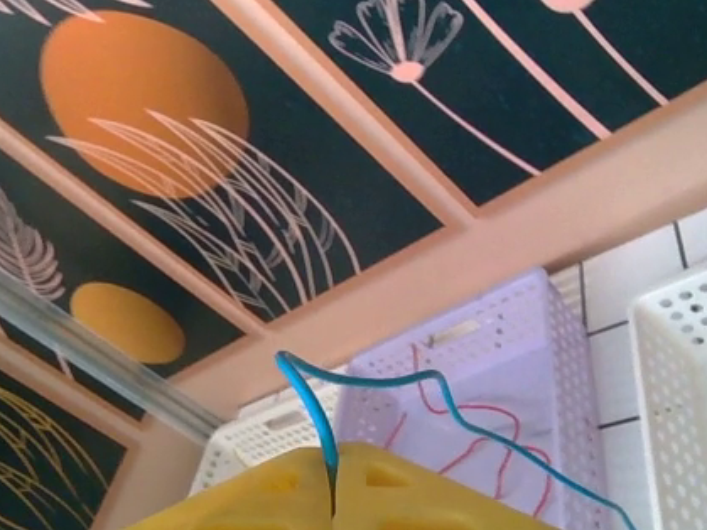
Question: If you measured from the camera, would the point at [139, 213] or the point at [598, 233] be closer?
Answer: the point at [598, 233]

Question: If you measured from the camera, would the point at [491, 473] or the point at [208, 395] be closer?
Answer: the point at [491, 473]

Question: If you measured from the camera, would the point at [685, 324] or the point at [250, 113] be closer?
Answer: the point at [685, 324]

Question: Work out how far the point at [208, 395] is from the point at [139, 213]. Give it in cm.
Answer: 37.8 centimetres

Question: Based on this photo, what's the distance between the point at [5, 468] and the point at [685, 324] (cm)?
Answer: 82.8 centimetres

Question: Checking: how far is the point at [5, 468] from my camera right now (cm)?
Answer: 87.0 centimetres

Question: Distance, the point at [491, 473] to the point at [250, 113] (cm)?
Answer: 41.3 centimetres

